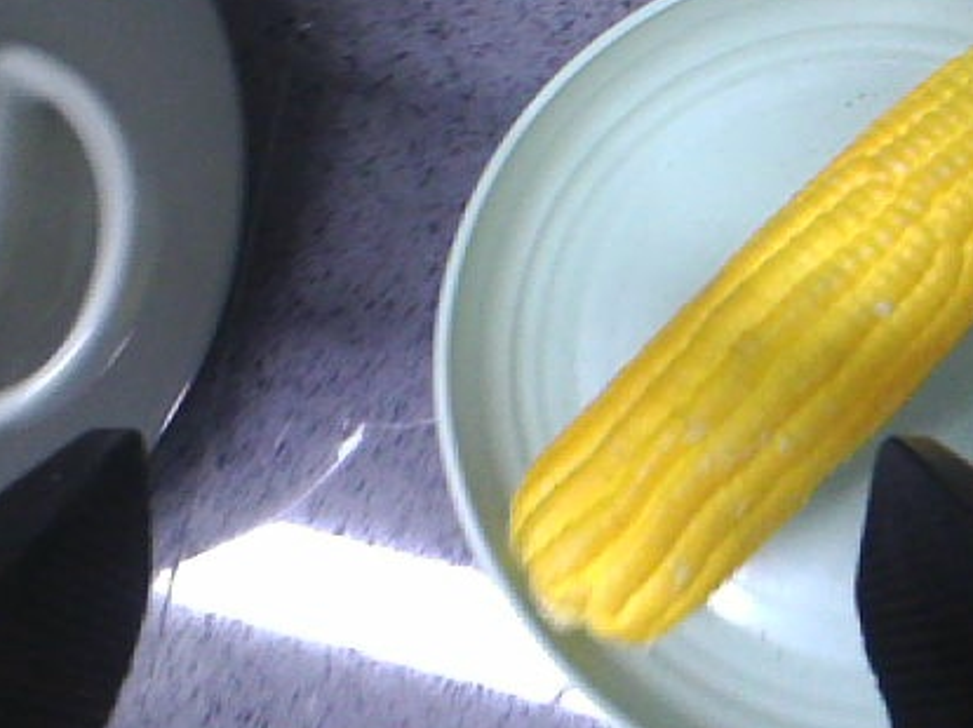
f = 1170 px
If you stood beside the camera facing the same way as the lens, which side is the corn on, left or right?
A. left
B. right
B
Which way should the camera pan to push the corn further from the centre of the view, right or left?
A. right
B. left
B
